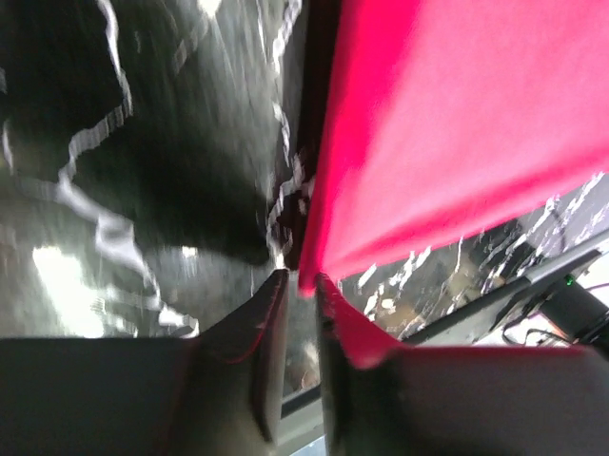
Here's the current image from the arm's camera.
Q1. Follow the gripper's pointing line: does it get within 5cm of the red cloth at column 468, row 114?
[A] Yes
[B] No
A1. B

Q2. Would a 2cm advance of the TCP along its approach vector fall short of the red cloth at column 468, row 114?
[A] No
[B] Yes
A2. B

